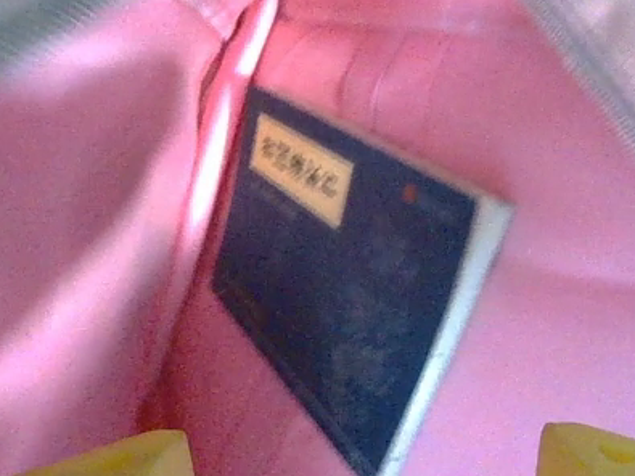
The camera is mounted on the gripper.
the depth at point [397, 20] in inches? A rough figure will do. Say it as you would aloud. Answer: ten inches
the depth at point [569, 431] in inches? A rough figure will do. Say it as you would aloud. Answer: three inches
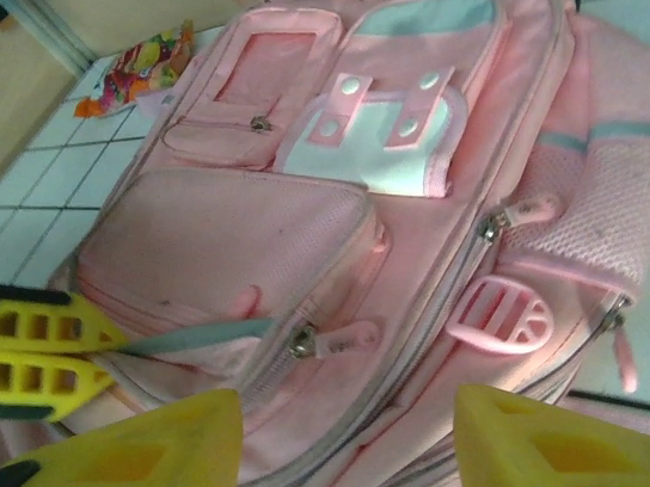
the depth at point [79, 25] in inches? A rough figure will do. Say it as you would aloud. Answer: thirty inches
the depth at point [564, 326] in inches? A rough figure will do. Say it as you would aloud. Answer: seven inches
